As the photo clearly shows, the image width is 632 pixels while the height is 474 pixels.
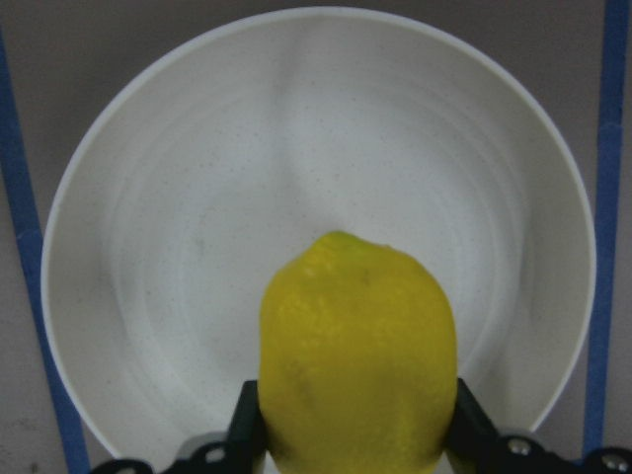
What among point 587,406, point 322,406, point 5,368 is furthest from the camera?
point 587,406

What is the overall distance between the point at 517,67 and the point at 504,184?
0.045m

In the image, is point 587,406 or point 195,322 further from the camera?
point 587,406

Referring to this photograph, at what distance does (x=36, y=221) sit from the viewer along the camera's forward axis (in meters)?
0.179

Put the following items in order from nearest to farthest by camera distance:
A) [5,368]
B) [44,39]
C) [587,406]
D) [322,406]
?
1. [322,406]
2. [44,39]
3. [5,368]
4. [587,406]

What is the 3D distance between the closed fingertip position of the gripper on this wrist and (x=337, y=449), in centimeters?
4.1

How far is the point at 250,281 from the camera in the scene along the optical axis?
0.185 metres

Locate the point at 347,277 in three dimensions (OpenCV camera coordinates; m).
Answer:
(0.008, 0.011, 0.123)

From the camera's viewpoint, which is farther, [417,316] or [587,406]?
[587,406]

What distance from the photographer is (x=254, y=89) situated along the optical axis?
165mm

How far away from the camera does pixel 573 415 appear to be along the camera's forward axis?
21.2cm

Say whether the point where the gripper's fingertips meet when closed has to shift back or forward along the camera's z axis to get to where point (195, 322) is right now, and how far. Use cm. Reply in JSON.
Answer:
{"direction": "forward", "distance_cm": 2.7}

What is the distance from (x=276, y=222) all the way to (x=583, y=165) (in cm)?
12.6

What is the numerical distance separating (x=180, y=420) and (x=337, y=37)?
160 millimetres

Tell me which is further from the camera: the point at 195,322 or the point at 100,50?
the point at 195,322

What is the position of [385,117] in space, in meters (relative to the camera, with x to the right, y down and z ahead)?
(0.025, -0.045, 0.173)

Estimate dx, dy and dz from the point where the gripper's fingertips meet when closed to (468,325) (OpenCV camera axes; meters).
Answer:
(0.052, -0.020, 0.035)

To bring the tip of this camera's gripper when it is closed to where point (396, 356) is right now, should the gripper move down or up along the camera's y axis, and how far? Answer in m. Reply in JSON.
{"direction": "up", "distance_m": 0.027}

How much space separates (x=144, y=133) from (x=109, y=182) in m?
0.021

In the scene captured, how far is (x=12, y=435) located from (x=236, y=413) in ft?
0.435

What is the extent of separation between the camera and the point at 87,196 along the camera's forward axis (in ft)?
0.517

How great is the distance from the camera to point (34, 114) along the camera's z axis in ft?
0.557

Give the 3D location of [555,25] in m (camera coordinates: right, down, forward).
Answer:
(0.090, -0.081, 0.174)

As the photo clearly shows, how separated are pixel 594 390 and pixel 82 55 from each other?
25.7cm

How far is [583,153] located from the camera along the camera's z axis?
0.185 metres

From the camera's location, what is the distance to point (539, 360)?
0.605ft

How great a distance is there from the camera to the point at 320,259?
0.421 feet
